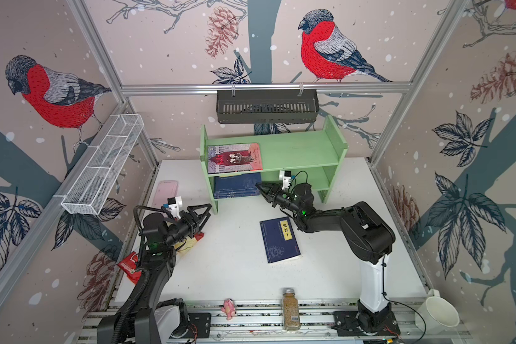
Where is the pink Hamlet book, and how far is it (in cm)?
(221, 158), 84.7 cm
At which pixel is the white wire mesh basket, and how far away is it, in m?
(86, 195), 0.705 m
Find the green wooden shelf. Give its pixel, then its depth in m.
(308, 157), 0.871 m
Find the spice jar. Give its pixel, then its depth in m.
(290, 312), 0.724 m
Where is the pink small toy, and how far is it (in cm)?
(229, 308), 75.6 cm
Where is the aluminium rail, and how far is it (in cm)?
(283, 320), 72.0 cm
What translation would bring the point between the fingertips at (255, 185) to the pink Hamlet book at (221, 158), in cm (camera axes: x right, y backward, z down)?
-12.4, 5.5, -10.1
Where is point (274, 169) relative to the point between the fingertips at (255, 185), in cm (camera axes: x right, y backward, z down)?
6.7, 7.9, -6.1
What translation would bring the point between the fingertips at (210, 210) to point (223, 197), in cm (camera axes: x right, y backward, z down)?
3.1, -11.8, -3.9
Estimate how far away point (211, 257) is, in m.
0.908
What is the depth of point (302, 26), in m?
0.810
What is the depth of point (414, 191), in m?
0.997
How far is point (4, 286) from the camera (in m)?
0.485
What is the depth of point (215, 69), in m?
0.914
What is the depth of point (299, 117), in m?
0.927
